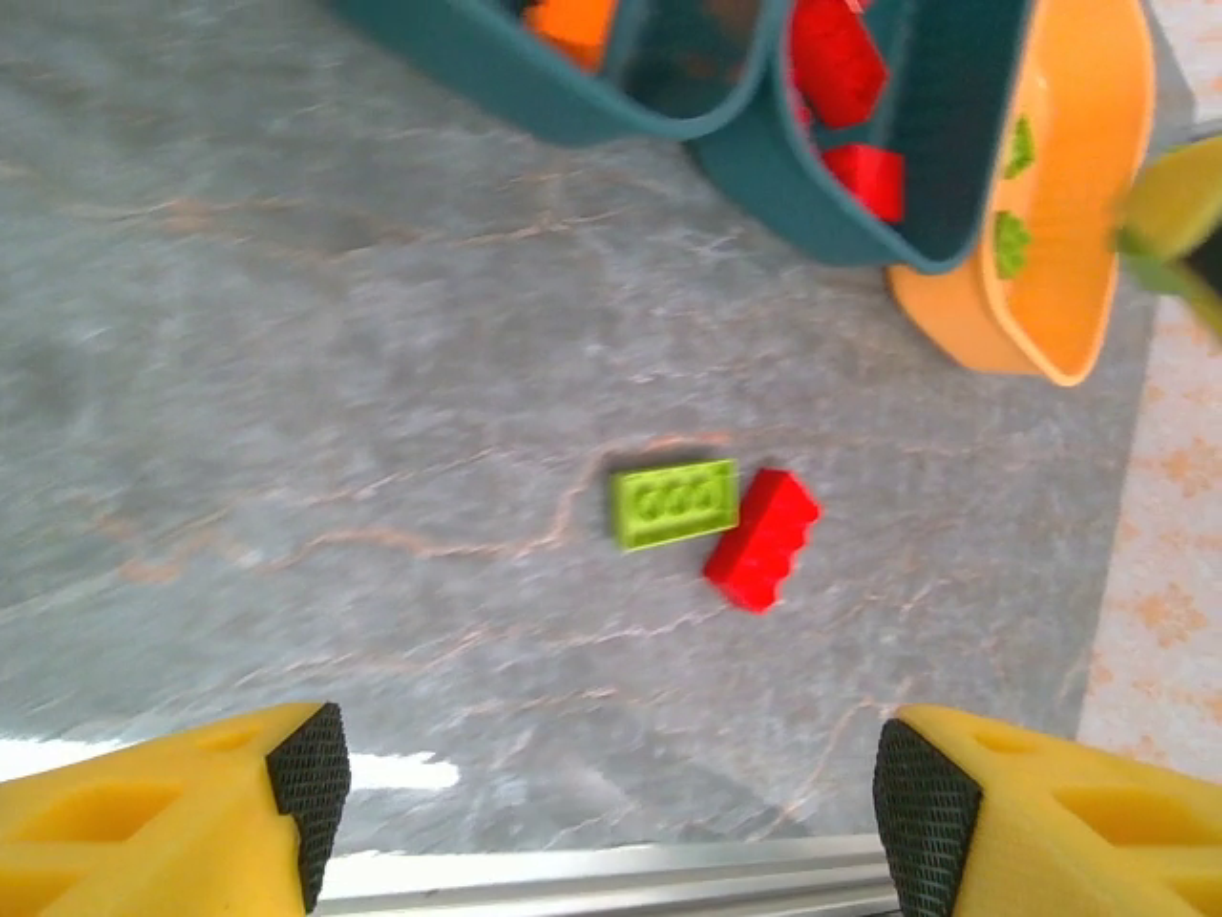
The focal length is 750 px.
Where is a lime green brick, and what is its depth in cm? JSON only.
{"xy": [680, 501], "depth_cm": 32.9}
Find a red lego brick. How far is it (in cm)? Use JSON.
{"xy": [749, 564], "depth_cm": 34.6}
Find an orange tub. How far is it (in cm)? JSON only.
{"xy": [1083, 96], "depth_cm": 50.0}
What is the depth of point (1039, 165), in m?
0.514
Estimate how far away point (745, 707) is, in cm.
38.0
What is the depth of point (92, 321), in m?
0.201
